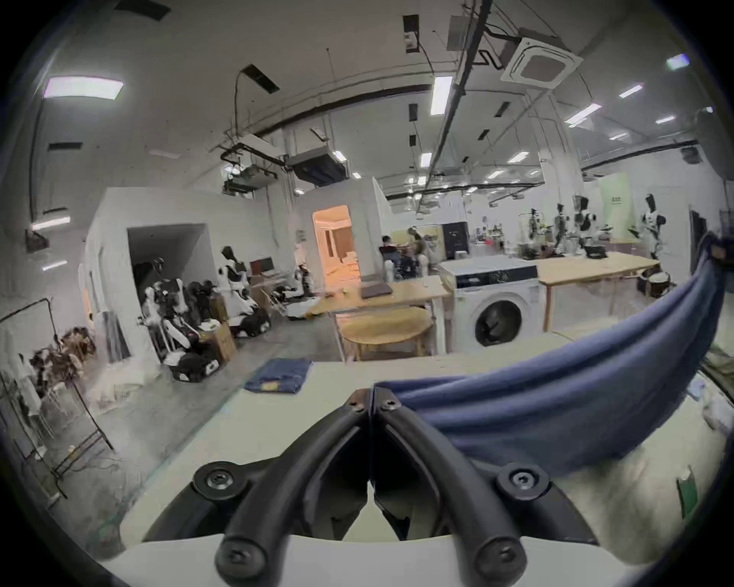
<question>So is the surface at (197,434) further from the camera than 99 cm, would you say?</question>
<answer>No</answer>
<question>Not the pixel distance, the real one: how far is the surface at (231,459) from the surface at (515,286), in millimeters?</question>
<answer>About 1593 mm apart.</answer>
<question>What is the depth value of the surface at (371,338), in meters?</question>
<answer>Close to 1.429 m.</answer>
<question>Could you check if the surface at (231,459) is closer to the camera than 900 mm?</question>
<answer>Yes</answer>
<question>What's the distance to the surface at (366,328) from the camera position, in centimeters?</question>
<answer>Approximately 158.0 cm.</answer>
